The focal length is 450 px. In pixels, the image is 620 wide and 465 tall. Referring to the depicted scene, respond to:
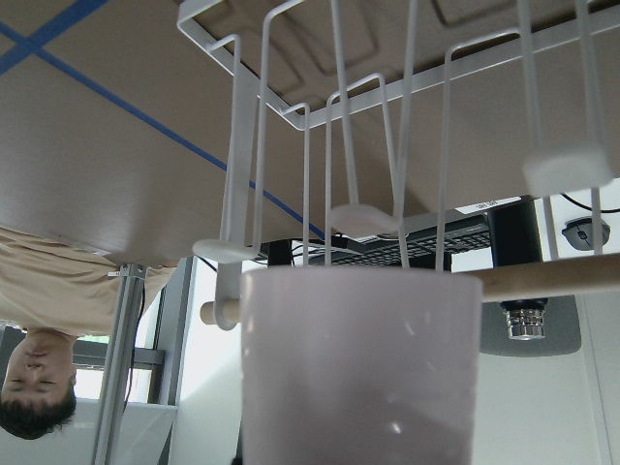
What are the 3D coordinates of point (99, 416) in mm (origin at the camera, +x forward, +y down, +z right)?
(701, 290, -332)

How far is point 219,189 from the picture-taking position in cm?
49.9

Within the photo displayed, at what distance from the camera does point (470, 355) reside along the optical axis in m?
0.121

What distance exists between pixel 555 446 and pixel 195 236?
2089mm

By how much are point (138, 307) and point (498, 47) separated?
27.18 inches

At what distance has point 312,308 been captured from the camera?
111mm

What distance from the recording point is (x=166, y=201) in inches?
21.08

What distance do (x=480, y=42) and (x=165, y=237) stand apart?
51.5 cm

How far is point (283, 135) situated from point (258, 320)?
0.951 feet

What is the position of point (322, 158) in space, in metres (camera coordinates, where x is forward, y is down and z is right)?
(0.427, -0.069, 0.010)

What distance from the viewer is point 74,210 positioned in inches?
22.51

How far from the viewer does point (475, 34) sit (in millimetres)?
277

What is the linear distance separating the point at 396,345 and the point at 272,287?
3.5 centimetres

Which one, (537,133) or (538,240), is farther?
(538,240)

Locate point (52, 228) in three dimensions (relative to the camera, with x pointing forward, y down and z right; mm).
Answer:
(638, -4, -368)

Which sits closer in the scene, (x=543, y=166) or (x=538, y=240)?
(x=543, y=166)

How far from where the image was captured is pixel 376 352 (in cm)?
10.8

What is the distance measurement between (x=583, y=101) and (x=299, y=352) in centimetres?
33.1

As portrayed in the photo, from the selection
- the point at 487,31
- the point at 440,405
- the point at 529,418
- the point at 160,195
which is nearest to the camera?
the point at 440,405

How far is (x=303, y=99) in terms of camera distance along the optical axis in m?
0.343

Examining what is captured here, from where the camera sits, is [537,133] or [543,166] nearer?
[543,166]

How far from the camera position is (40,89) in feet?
1.119

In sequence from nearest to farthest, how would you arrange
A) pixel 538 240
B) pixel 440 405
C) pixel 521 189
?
pixel 440 405 < pixel 521 189 < pixel 538 240
